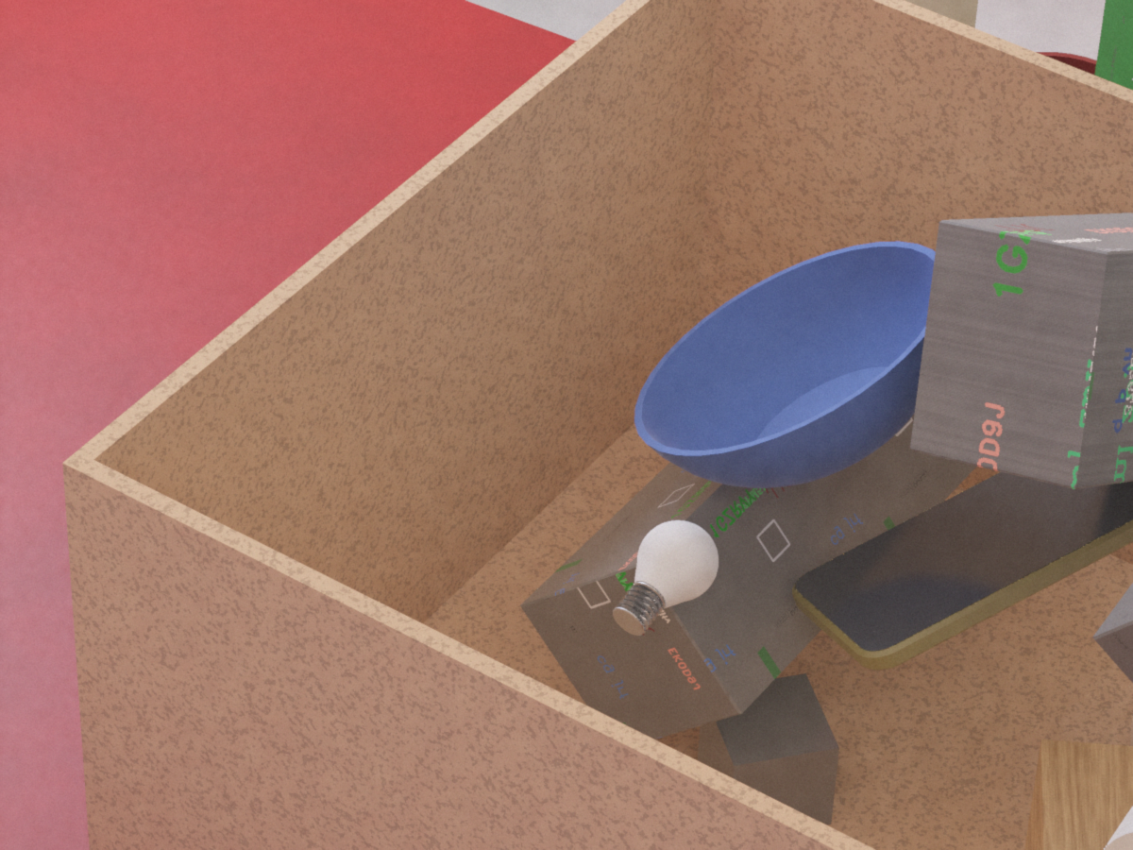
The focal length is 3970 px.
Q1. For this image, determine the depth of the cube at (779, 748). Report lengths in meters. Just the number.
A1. 1.47

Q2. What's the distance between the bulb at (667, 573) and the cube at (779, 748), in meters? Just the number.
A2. 0.11

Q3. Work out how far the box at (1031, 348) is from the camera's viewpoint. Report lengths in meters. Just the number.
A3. 1.33

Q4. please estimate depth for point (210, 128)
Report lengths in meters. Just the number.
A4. 1.82

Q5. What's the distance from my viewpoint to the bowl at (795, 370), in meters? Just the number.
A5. 1.49

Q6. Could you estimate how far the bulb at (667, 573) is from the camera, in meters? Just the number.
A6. 1.40

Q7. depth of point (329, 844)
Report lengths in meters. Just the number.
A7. 1.34

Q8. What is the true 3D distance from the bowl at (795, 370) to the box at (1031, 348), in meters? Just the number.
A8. 0.17

